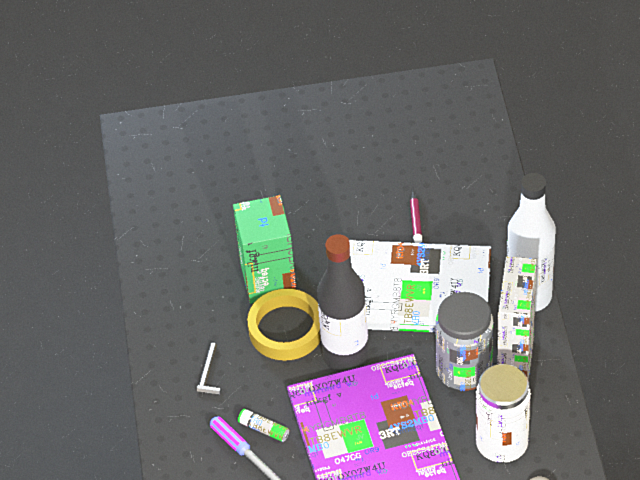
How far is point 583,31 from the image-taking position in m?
4.080

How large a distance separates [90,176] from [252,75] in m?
0.360

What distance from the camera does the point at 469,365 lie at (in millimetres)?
2805

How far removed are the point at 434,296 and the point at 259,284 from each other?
0.230m

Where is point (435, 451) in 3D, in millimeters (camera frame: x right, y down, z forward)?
(144, 263, 2782)

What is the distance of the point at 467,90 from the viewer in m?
3.169

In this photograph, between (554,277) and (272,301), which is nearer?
(272,301)

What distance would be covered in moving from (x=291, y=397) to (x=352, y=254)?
0.241 meters

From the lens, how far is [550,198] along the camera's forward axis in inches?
151.35

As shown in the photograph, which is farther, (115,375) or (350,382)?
(115,375)

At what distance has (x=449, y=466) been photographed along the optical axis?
9.080 ft

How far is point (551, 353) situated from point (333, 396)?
28.9 cm

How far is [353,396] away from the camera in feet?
9.313

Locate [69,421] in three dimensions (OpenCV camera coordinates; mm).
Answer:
(-404, 293, 3610)

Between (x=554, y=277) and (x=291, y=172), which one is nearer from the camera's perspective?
(x=291, y=172)

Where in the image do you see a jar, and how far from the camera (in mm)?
(502,413), 2696 mm

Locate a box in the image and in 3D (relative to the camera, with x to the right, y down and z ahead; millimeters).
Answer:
(264, 246), at (-71, 8, 2868)

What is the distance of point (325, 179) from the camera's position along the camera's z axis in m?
3.082

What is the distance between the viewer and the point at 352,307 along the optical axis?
9.107 ft
